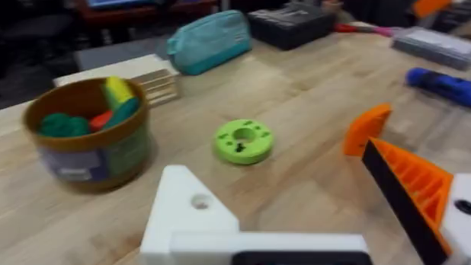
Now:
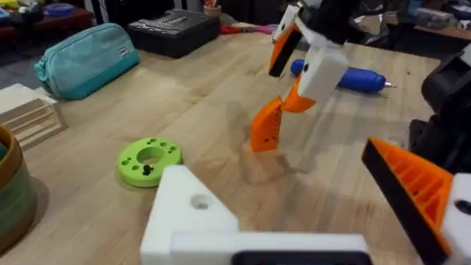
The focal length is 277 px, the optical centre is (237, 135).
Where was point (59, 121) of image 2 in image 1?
[177, 91]
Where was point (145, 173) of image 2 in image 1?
[237, 150]
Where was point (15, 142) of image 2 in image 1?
[146, 100]
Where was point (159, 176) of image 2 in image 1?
[249, 155]
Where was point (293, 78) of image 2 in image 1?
[406, 87]
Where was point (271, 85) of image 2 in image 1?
[378, 91]
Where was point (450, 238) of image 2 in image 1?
on the gripper
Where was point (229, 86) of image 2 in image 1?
[333, 85]
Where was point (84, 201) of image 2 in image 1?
[184, 161]
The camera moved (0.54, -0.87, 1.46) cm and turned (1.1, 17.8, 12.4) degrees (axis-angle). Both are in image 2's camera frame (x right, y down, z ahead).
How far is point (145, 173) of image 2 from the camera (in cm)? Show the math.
Match in image 1: (237, 150)
Lens distortion: small
Corrected for the turn = (237, 150) rotated by (-1.1, -17.8, -12.4) degrees = (153, 165)
Disparity in x = 153 - 145 = 8 px, too small to triangulate
Depth by eye ≈ 36.4 cm
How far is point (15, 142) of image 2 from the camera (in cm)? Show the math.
Match in image 1: (146, 100)
Lens distortion: small
Corrected for the turn = (146, 100) rotated by (-1.1, -17.8, -12.4) degrees = (31, 134)
Disparity in x = 31 - 15 = 16 px
Pixels from centre = 31 - 237 = -206 px
Depth = (focal length · move right - pixels from centre · move ahead) / disparity = (277 · 0.54 - (-206) · 1.46) / 16 = (149.58 - (-300.76)) / 16 = 450.34 / 16 = 28.1 cm
